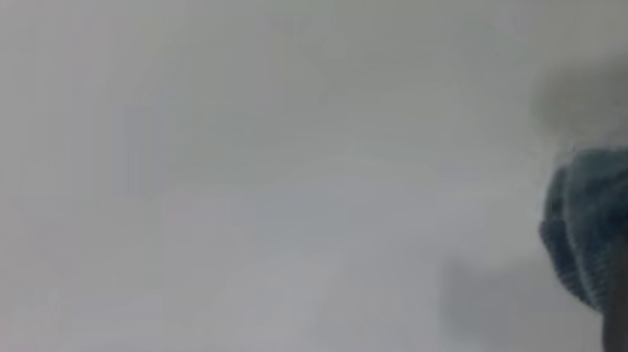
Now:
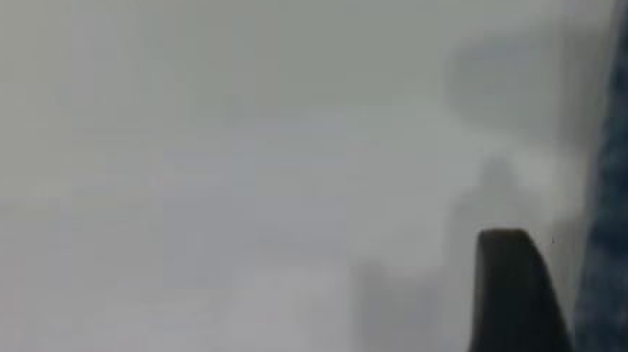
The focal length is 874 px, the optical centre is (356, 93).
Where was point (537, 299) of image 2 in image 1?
on the gripper
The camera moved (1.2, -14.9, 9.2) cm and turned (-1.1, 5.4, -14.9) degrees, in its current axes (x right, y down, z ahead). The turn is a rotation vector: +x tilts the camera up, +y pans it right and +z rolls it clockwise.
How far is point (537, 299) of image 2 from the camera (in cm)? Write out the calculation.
In image 1: it moves with the camera, so can't triangulate
Depth by eye ≈ 10.4 cm
